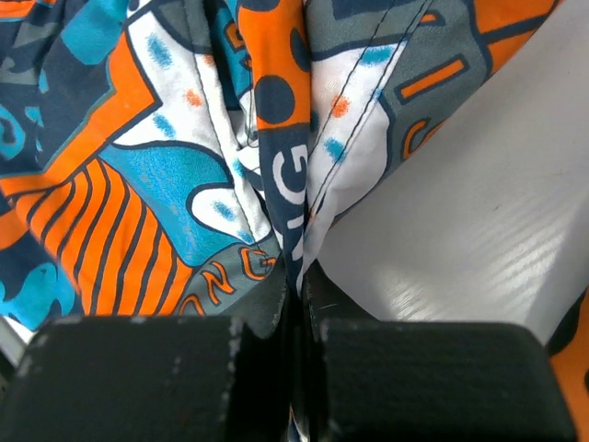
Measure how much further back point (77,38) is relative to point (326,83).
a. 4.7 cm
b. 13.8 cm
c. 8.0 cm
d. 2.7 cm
a
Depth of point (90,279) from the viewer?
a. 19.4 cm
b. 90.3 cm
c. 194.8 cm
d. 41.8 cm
a
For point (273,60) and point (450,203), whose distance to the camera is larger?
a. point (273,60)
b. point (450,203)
b
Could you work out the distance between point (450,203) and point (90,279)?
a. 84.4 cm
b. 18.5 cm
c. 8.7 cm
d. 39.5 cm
b
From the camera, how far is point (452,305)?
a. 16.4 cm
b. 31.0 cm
a
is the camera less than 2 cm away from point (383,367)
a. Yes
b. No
b
